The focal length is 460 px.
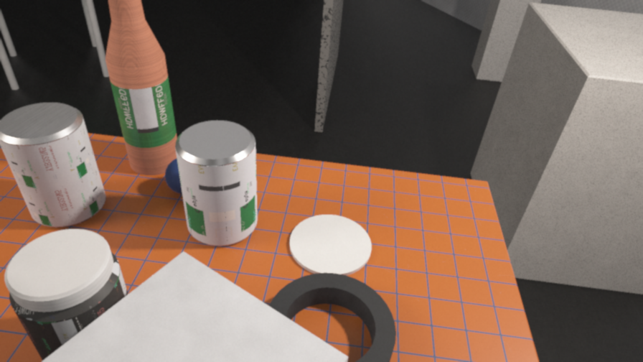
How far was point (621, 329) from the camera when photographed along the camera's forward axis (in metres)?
1.25

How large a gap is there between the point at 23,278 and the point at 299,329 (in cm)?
18.4

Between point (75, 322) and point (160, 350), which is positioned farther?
point (75, 322)

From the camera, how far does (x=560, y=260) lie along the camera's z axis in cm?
130.4

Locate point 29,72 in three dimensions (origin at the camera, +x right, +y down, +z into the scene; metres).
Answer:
(-1.377, -0.510, 2.160)

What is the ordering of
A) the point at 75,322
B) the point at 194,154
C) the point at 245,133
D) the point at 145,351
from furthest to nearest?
the point at 245,133, the point at 194,154, the point at 75,322, the point at 145,351

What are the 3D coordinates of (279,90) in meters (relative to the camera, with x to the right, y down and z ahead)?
(-0.202, -0.436, 2.201)

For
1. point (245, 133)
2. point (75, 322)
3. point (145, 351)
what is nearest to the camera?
point (145, 351)

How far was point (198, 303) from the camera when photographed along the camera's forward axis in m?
0.31

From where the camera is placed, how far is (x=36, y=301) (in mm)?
289

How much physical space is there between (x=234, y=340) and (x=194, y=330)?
27 mm

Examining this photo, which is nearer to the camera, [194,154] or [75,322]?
[75,322]

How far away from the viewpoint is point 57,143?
1.380 feet

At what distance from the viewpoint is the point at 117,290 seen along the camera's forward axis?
1.081 feet

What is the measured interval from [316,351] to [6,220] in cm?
38.5

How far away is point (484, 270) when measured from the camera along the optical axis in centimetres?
47.2

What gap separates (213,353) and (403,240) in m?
0.27

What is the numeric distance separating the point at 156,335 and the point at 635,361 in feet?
4.35

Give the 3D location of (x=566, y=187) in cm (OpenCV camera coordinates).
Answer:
(61.6, 1.7, 115.1)

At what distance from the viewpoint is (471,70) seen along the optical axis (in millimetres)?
2545

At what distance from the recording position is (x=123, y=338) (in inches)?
11.16

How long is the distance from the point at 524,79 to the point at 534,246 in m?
0.48
